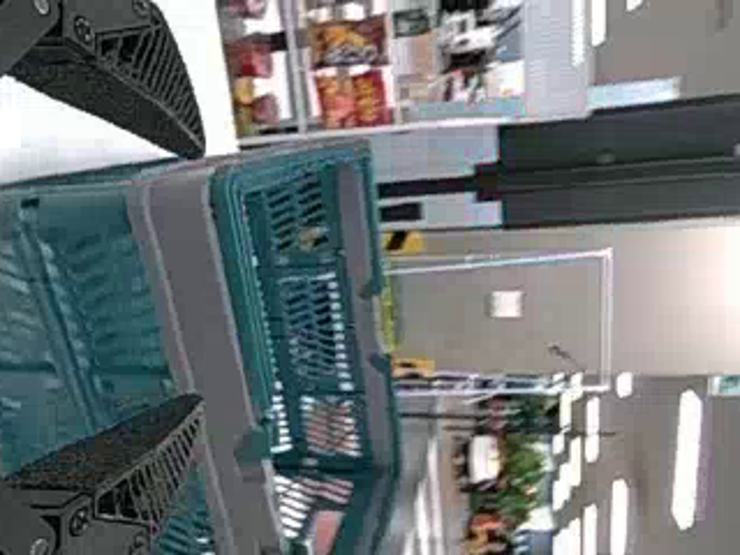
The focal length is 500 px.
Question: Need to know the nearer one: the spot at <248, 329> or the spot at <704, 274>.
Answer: spot at <248, 329>

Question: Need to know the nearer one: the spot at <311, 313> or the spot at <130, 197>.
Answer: spot at <130, 197>

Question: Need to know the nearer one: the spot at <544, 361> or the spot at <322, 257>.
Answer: spot at <322, 257>

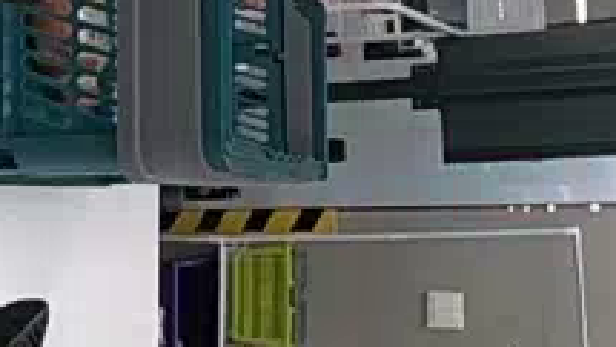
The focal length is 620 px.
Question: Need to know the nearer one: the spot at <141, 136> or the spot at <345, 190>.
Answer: spot at <141, 136>

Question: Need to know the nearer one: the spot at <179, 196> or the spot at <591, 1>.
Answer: spot at <179, 196>

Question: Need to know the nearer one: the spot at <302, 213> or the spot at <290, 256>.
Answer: spot at <290, 256>

